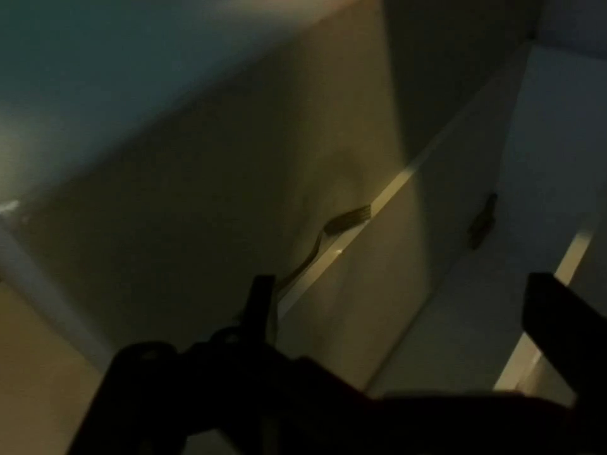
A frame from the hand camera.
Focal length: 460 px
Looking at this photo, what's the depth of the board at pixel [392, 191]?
Approx. 49 centimetres.
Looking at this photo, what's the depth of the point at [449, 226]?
Approx. 74 centimetres.
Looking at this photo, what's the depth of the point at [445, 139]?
Approx. 55 centimetres.
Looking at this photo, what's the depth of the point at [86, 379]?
Approx. 84 centimetres.
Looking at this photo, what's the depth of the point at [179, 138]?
Approx. 25 centimetres.
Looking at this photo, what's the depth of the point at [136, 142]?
Approx. 23 centimetres.
